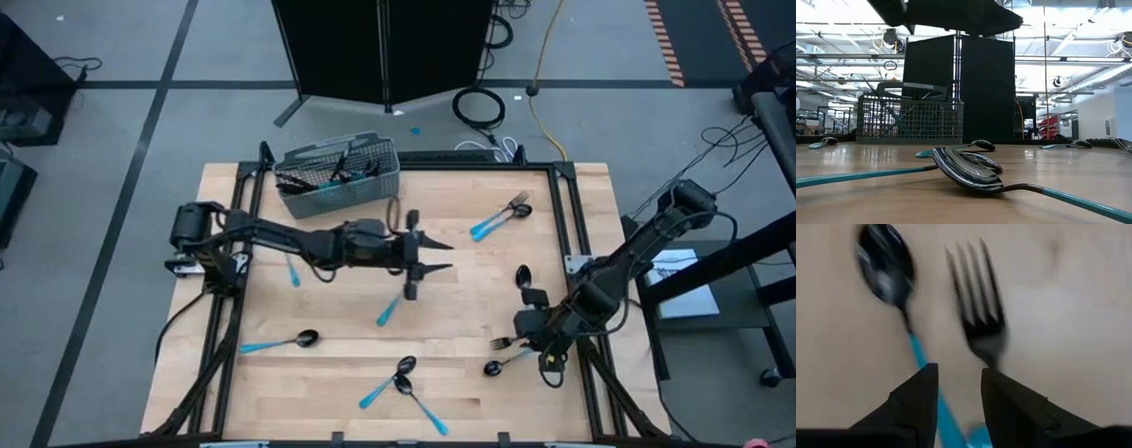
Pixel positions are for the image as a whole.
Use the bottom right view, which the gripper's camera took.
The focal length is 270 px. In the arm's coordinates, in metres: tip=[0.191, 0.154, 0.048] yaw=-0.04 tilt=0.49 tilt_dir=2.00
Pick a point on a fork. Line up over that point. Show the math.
Fork: pixel (976, 299)
Where the gripper would land: (976, 363)
Offset right in the image ≈ 0.000 m
Offset up in the image ≈ 0.038 m
Image right, in the arm's axes = (cos(yaw), sin(yaw)) = (cos(-0.04), sin(-0.04)) = (0.999, -0.040)
Image up, in the arm's axes = (-sin(yaw), cos(yaw)) = (0.040, 0.999)
Move = offset right · image right + offset up · image up = 0.000 · (0.999, -0.040) + 0.038 · (0.040, 0.999) = (0.002, 0.038) m
Target = tip + move = (0.191, 0.154) + (0.002, 0.038) = (0.193, 0.192) m
Distance to move = √(0.002² + 0.038²) = 0.038 m
Lined up already (within 0.02 m)? 0.038 ≥ 0.02, so no
